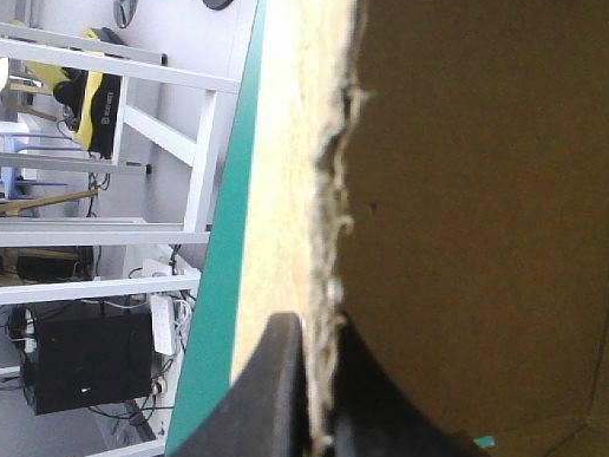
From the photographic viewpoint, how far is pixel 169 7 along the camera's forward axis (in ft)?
8.961

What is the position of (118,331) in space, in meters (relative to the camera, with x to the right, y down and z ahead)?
(-0.700, 0.386, 2.231)

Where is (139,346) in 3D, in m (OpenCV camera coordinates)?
(-0.634, 0.454, 2.284)

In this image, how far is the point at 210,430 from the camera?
0.077 meters

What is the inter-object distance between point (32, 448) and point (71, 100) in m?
1.686

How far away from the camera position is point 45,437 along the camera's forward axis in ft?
8.266

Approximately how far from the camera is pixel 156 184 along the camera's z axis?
2708 millimetres

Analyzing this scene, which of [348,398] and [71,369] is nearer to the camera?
[348,398]

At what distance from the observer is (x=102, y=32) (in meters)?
3.241

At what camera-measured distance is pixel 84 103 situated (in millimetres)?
2928

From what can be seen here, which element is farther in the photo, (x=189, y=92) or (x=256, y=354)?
(x=189, y=92)

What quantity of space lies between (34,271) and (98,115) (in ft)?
3.103

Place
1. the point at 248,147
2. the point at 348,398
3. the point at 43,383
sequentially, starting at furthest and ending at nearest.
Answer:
the point at 43,383 > the point at 248,147 > the point at 348,398

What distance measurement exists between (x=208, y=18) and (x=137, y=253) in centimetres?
107.8

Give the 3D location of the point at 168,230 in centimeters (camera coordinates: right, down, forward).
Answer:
(-47.7, 0.8, 204.7)

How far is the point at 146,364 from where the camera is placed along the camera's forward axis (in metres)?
2.306

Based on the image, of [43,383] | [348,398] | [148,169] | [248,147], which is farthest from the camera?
[148,169]

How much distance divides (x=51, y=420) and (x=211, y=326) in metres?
2.390

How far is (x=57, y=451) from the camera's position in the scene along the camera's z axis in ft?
8.101

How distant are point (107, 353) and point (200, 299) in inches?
70.36

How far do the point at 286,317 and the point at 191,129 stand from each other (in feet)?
7.730

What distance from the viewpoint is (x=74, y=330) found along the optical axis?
214.3 cm

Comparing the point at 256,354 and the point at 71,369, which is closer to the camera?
the point at 256,354
